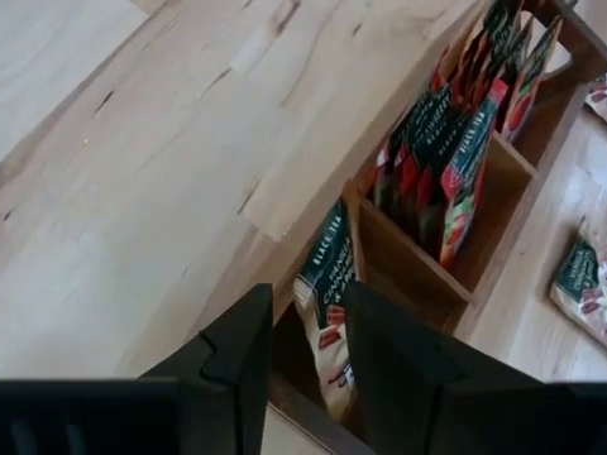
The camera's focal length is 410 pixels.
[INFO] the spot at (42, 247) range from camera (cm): 15.9
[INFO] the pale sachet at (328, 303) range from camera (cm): 12.6
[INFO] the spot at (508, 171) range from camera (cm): 20.8
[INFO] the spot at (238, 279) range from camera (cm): 18.7
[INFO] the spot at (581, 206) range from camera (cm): 28.9
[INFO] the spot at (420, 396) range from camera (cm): 6.4
